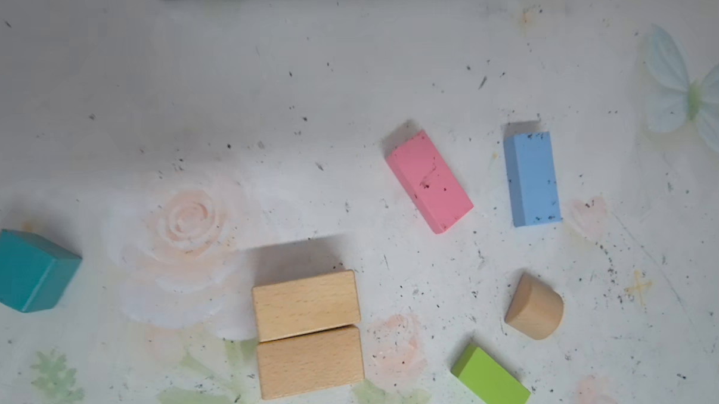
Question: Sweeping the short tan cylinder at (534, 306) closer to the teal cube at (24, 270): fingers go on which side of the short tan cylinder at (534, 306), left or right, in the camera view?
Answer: right

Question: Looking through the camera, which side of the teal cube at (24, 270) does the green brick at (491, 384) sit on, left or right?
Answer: right

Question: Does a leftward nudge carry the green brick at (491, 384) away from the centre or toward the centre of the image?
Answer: toward the centre

